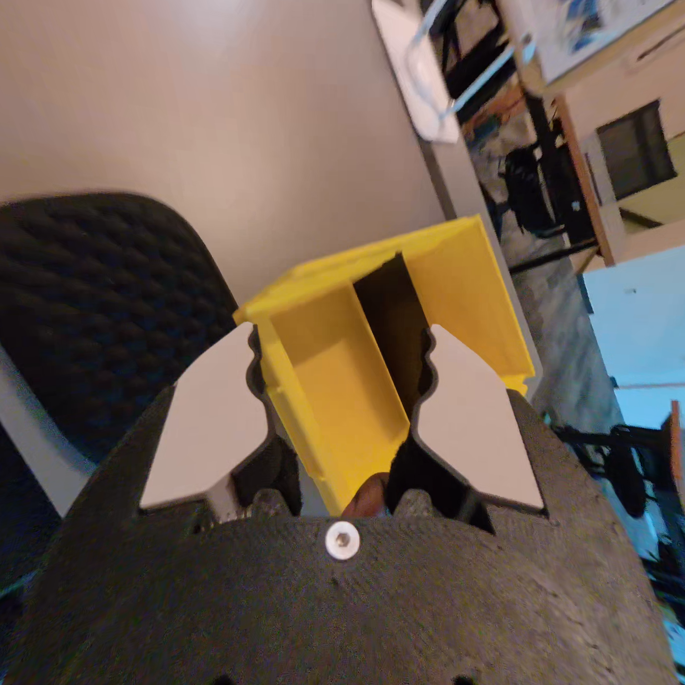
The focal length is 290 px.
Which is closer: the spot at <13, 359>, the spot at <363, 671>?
the spot at <363, 671>
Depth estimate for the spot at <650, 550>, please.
around 302.9 centimetres
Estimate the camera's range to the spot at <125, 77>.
around 22.2 centimetres
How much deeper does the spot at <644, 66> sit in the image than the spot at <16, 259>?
around 371.9 centimetres
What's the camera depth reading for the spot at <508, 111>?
around 213.5 centimetres
